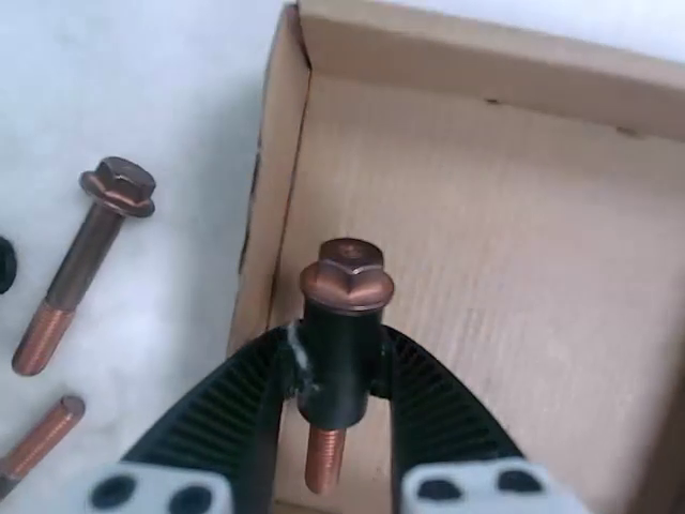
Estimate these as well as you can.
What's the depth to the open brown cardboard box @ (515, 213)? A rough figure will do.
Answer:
Maybe 6 in.
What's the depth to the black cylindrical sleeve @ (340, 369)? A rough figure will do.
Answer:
Maybe 5 in.
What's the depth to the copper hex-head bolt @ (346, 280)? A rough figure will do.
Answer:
Maybe 4 in.
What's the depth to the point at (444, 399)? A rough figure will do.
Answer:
Maybe 4 in.
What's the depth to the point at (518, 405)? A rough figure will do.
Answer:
Maybe 7 in.
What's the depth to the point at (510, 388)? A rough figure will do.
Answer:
Maybe 7 in.
